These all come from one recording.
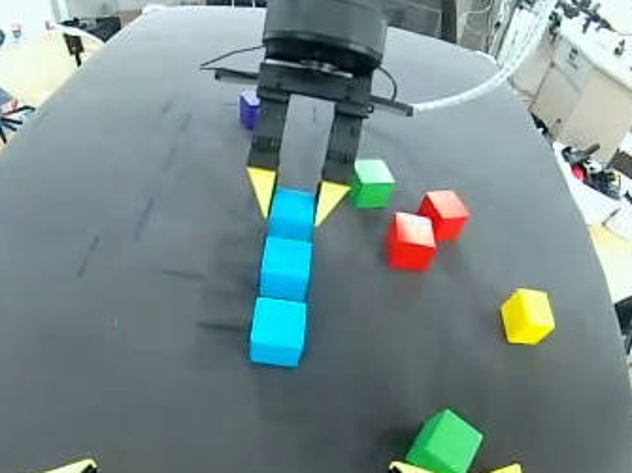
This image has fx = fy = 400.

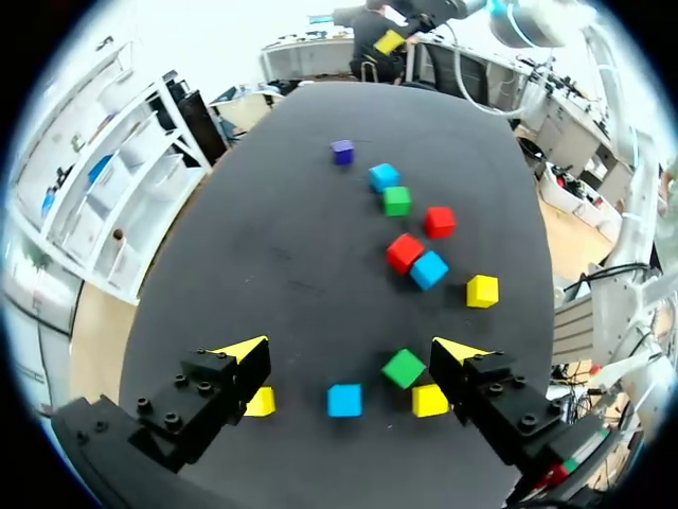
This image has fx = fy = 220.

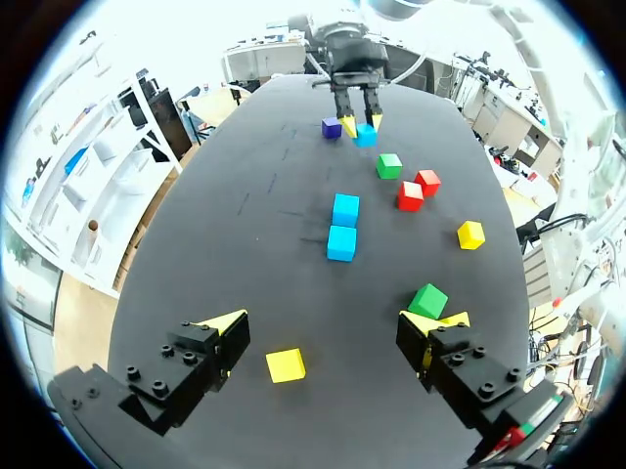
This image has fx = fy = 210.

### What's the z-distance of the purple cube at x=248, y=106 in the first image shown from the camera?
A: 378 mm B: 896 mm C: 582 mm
A

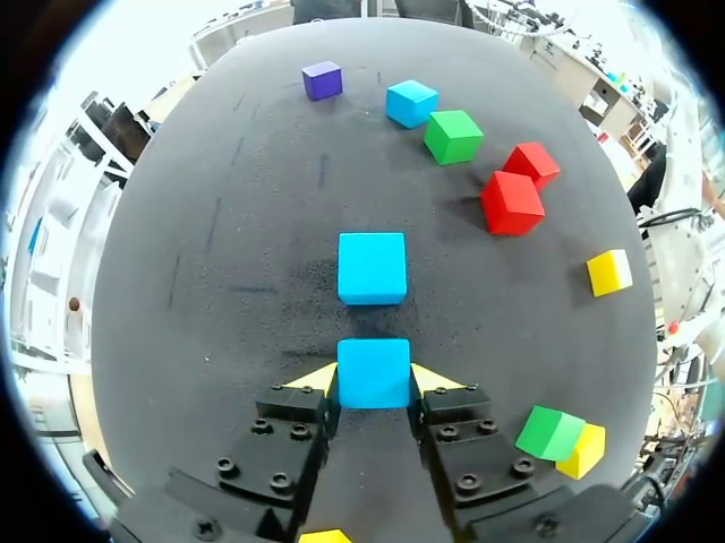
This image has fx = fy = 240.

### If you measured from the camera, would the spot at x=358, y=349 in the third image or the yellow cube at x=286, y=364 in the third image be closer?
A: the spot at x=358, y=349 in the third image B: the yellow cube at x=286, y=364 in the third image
B

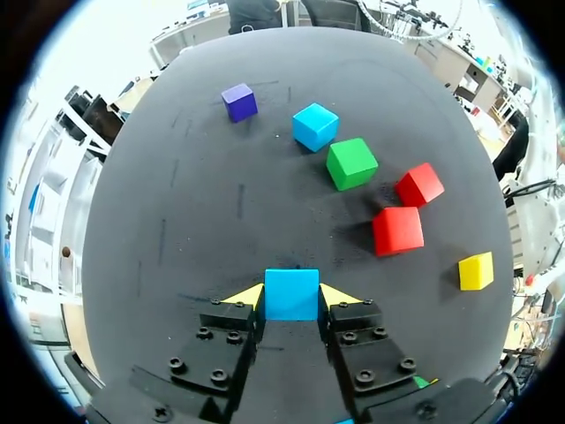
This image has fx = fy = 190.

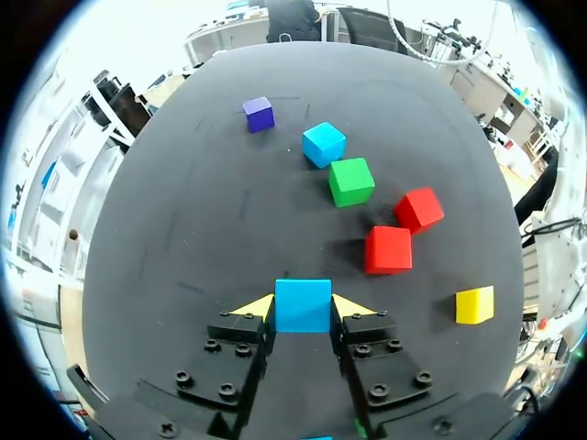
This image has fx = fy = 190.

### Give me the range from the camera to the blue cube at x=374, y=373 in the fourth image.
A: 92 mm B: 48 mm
A

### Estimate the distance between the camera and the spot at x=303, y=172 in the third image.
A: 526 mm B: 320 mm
B

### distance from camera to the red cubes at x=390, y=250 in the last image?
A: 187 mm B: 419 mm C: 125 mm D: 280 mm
C

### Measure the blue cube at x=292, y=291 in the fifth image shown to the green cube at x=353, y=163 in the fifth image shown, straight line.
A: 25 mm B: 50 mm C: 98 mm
C

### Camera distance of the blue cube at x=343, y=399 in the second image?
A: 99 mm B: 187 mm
B

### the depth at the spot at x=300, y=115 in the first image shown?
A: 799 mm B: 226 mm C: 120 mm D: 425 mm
D

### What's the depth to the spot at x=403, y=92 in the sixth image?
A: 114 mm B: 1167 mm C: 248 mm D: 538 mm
C

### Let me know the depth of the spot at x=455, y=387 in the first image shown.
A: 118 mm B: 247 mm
B

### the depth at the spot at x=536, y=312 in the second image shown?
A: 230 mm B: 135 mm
A

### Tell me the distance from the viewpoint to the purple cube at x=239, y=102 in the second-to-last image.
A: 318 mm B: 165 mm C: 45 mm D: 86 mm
B

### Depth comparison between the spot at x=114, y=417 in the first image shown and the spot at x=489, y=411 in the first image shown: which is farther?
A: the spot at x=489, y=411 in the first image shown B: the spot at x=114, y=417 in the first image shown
A

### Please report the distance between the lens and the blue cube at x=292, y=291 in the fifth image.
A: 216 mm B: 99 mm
B

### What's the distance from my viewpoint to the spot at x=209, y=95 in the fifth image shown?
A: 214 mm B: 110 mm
A

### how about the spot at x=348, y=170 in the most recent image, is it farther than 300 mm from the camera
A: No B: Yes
A

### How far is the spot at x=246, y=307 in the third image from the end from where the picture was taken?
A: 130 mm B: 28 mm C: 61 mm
A

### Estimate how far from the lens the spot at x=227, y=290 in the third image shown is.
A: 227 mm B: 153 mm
A

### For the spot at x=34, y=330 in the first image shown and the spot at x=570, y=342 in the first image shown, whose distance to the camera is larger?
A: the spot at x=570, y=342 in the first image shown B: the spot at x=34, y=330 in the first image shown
A

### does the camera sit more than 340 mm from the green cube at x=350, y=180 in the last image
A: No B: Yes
A

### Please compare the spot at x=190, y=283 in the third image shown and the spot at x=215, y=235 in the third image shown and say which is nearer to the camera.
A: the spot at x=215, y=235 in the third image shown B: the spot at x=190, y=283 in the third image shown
B

